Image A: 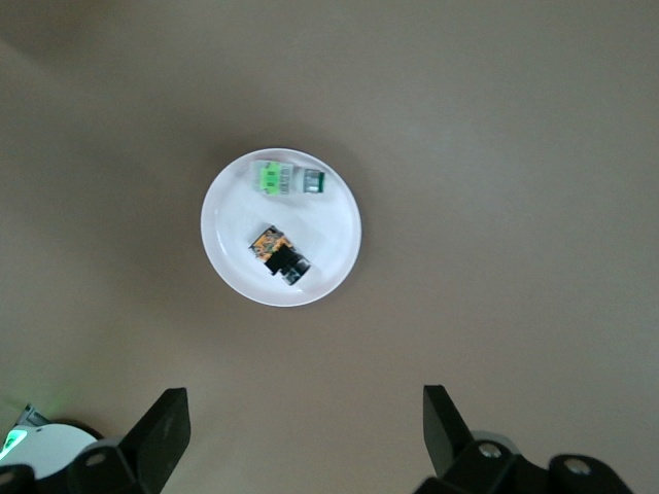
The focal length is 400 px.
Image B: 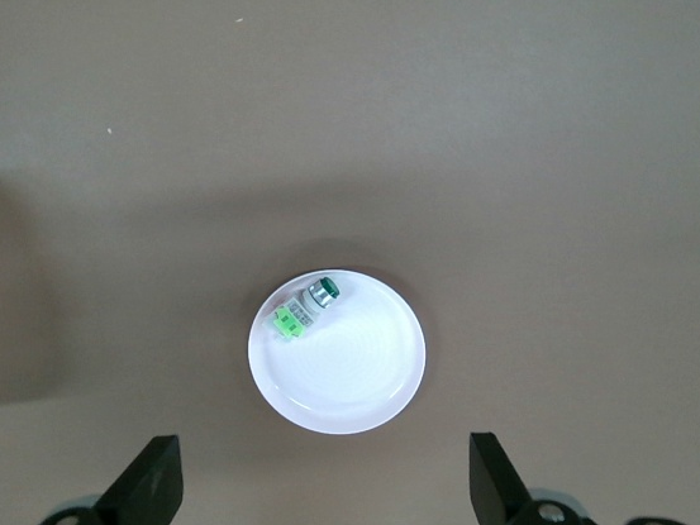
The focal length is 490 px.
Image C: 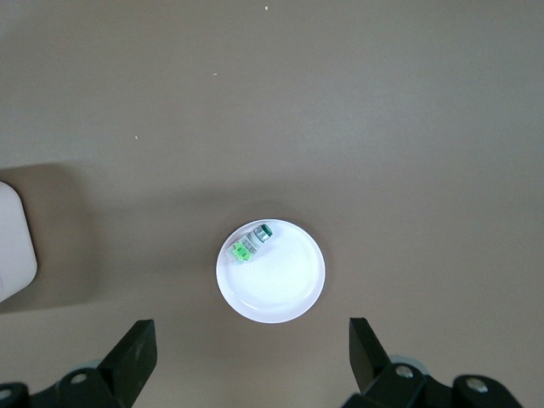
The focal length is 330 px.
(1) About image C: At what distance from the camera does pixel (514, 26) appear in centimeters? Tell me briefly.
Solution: Depth: 49.6 cm.
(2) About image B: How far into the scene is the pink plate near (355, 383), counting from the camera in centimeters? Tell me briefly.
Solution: It's about 52.7 cm away.
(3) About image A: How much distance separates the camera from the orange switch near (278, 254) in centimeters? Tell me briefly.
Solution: Around 44.5 cm.
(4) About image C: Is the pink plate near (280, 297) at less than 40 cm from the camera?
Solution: No.
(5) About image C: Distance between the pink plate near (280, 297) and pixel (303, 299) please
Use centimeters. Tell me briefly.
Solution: Close to 3.9 cm.
